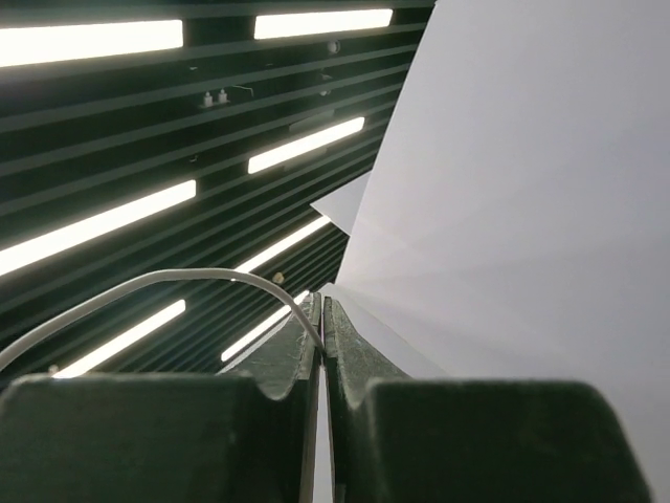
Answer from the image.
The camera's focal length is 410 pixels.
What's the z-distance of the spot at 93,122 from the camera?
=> Approximately 90.2 in
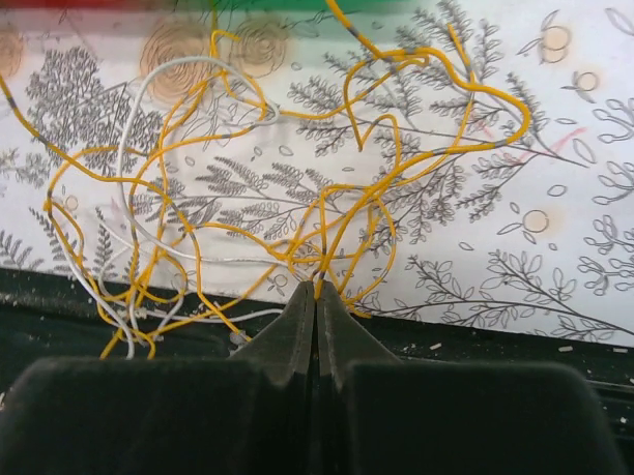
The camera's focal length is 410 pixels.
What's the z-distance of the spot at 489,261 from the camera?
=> Approximately 6.3 in
